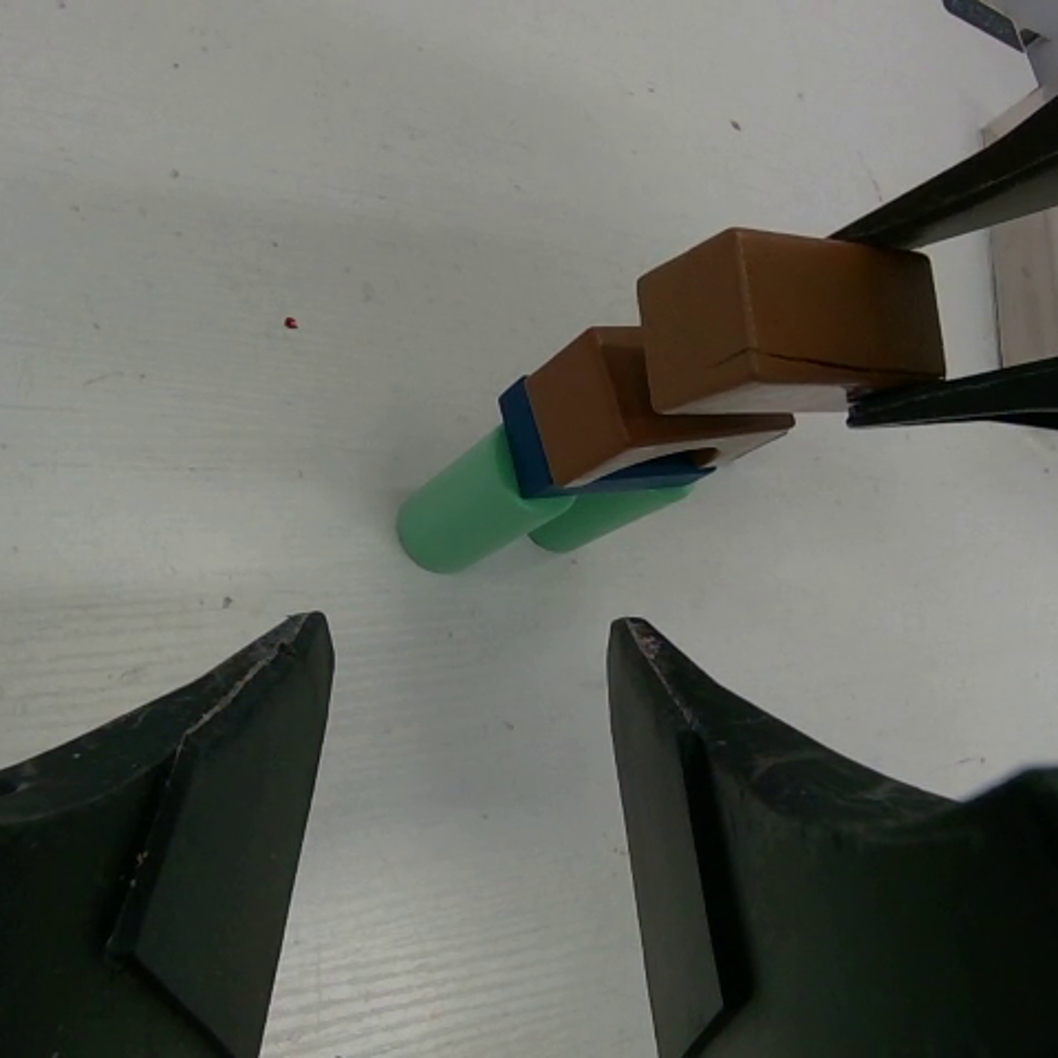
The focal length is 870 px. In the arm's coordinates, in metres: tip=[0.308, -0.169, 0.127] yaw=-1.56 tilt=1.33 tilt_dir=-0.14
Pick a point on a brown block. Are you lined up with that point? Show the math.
Brown block: at (761, 320)
Where the gripper would land if lowered vertically: (269, 734)
Error right in the picture ~ 0.041 m
Error up in the picture ~ 0.057 m
Picture right, in the arm's axes = (cos(yaw), sin(yaw)) = (cos(-1.56), sin(-1.56)) = (0.011, -1.000)
Picture up, in the arm's axes = (-sin(yaw), cos(yaw)) = (1.000, 0.011)
Move = error right * picture right + error up * picture up = 0.041 * (0.011, -1.000) + 0.057 * (1.000, 0.011) = (0.057, -0.040) m
Target = tip + move = (0.308, -0.169) + (0.057, -0.040) = (0.365, -0.209) m
Distance to move = sqrt(0.057**2 + (-0.040)**2) = 0.070 m
Lined up (within 0.02 m)? 0.070 >= 0.02, so no
